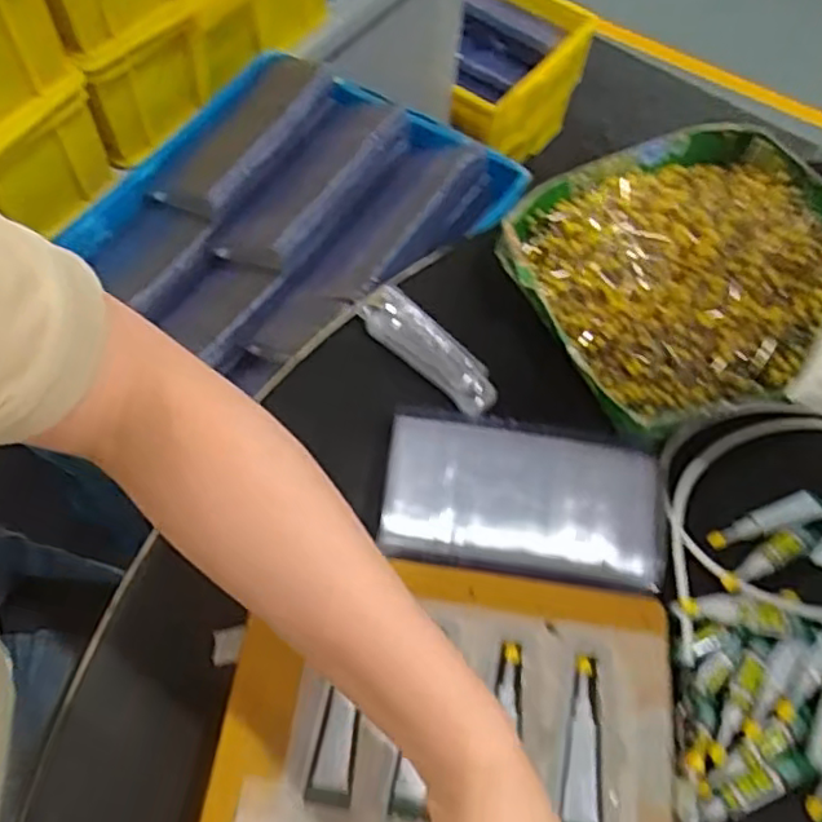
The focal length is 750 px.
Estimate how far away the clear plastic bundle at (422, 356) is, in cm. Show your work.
Endpoints: (367, 297), (492, 407)
Physical size ≈ 11.5 cm
Size in the image = √((492 − 367)² + (407 − 297)²) = 167 px
Depth = focal length × physical size / size in the image = 750 × 11.5 / 167 = 51.6 cm
